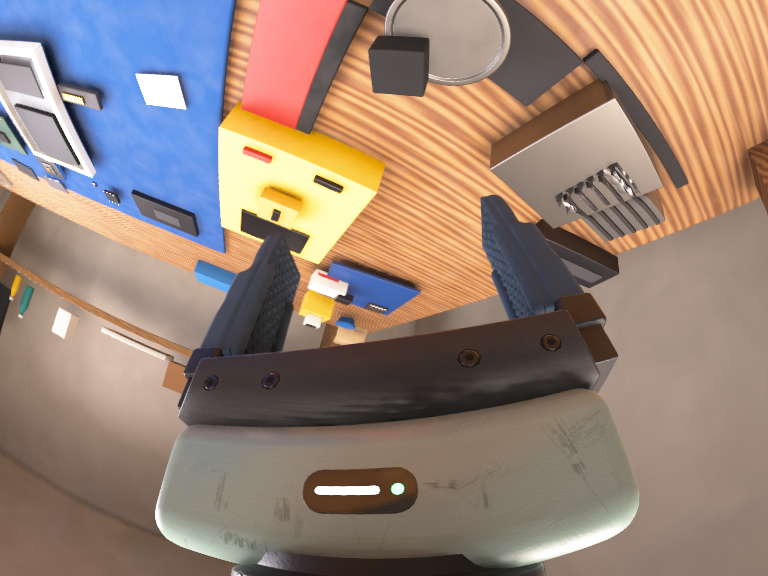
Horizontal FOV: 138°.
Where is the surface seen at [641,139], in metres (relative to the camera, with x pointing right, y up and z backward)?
(0.251, 0.145, -0.213)

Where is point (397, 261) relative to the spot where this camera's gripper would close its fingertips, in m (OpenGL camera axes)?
(0.029, 0.033, -0.529)

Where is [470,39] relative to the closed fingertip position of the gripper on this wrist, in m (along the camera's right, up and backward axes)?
(0.063, 0.157, -0.025)

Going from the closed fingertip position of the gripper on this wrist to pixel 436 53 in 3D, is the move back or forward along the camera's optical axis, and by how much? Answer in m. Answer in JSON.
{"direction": "forward", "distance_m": 0.044}

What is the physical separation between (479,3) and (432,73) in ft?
0.243

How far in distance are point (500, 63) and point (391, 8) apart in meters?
0.090

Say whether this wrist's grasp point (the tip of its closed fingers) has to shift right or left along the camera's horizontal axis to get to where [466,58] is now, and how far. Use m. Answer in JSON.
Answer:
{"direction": "right", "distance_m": 0.063}

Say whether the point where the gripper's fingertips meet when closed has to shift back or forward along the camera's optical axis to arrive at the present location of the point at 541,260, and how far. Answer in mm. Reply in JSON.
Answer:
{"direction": "back", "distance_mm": 59}

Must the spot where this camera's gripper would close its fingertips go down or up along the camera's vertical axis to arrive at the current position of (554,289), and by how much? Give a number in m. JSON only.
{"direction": "down", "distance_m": 0.025}

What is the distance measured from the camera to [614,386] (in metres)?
1.006

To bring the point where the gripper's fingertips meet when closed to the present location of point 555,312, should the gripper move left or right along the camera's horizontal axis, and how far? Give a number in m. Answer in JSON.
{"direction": "right", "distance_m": 0.039}

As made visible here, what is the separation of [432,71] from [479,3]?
0.072m

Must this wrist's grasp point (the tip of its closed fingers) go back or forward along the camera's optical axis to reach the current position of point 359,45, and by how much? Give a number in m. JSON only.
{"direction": "forward", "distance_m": 0.097}

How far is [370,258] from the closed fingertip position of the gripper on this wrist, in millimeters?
548

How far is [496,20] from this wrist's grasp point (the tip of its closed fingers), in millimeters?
180

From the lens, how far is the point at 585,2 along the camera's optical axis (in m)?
0.145

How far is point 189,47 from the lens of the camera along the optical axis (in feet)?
0.795

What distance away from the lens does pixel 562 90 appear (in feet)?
0.775

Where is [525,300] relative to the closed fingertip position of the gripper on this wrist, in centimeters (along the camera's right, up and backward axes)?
(4.6, -2.8, 5.5)

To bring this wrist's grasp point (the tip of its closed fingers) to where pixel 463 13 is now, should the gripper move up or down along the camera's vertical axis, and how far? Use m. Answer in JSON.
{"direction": "up", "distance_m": 0.167}
